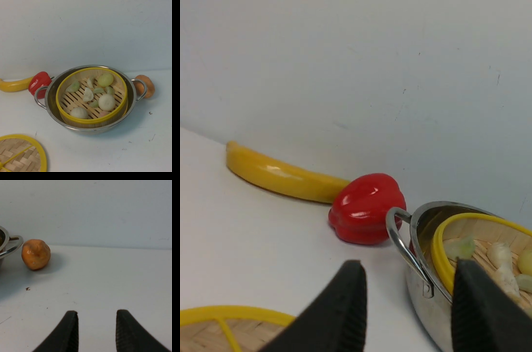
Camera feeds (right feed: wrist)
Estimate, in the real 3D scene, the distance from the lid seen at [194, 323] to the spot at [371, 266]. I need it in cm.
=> I get 20.9 cm.
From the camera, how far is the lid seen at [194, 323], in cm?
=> 31.1 cm.
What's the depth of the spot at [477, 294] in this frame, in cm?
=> 9.1 cm from the camera.
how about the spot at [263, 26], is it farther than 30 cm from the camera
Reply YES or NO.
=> YES.
